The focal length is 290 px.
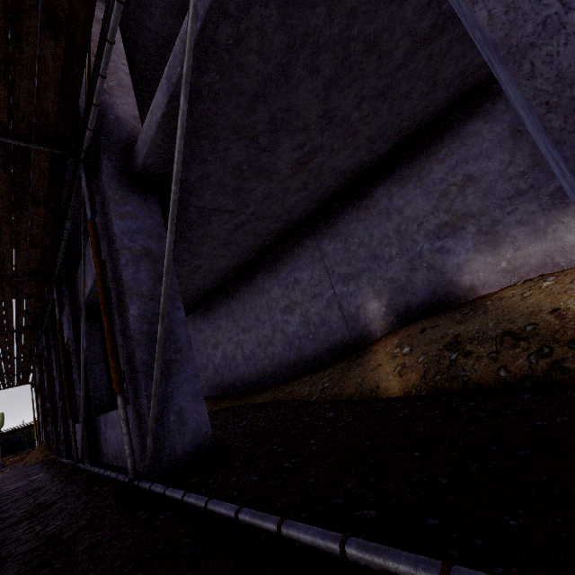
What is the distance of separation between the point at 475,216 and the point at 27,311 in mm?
10471

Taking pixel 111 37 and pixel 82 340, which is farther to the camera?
pixel 82 340

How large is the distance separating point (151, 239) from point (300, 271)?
390 cm

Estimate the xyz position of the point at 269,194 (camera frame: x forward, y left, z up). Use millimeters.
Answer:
(5012, 305, 1621)

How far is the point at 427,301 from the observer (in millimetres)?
4902

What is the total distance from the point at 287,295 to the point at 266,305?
0.89m

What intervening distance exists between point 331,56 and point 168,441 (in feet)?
14.0

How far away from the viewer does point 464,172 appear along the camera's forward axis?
14.5 feet

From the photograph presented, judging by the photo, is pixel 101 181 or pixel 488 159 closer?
pixel 101 181

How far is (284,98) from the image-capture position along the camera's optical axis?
3258mm

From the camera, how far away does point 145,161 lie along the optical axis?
350 centimetres

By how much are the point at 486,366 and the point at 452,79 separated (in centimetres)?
364

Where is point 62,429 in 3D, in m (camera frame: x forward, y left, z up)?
(8.38, 6.56, -4.13)

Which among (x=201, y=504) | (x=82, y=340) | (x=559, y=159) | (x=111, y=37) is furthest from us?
(x=82, y=340)

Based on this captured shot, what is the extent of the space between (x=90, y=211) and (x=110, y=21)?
192 centimetres

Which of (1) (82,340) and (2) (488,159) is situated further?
(1) (82,340)

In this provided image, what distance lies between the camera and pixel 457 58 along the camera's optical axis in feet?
11.4

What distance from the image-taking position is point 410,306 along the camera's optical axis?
512 cm

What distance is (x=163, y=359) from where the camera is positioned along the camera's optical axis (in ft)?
10.5

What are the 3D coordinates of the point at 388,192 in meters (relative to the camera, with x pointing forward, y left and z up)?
(5.28, -1.86, 1.74)

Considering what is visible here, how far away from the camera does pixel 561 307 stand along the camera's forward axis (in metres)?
2.55

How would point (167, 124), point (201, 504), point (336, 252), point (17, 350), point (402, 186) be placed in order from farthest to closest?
point (17, 350)
point (336, 252)
point (402, 186)
point (167, 124)
point (201, 504)

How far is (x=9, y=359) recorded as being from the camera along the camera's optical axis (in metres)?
11.2
